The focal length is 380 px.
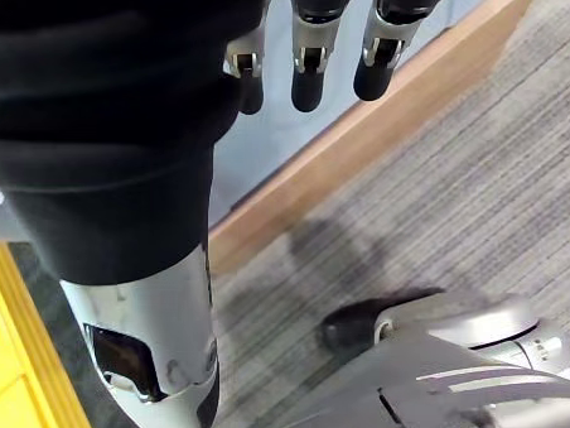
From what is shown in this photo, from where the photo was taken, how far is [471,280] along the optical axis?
574 millimetres

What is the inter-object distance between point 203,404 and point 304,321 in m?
0.518

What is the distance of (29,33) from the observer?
0.130ft

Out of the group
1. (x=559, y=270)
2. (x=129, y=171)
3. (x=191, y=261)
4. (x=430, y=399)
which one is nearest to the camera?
(x=129, y=171)

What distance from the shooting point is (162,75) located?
0.048 meters

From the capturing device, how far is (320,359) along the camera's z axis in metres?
0.597

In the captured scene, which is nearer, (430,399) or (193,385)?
(193,385)

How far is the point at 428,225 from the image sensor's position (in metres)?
0.596

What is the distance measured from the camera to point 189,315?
0.085m

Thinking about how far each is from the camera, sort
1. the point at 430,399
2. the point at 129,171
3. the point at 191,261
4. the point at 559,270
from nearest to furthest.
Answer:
1. the point at 129,171
2. the point at 191,261
3. the point at 430,399
4. the point at 559,270

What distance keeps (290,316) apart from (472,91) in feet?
1.466

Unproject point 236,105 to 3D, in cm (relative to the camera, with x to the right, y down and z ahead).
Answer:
(-0.8, -1.8, 6.3)

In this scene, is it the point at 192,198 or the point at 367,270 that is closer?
the point at 192,198

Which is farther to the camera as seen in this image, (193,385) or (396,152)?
(396,152)

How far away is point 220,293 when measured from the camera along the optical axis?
644 mm

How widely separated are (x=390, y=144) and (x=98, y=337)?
576mm

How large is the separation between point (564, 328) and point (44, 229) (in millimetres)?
645

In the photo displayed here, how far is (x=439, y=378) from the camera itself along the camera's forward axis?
7.98 inches

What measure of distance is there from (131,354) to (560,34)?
0.747 m

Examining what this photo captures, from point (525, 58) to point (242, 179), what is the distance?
499 mm

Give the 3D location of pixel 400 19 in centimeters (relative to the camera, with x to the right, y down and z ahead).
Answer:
(3.1, -5.3, 10.7)

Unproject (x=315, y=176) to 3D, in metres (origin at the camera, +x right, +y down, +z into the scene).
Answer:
(0.040, -0.051, 0.514)

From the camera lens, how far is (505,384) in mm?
186
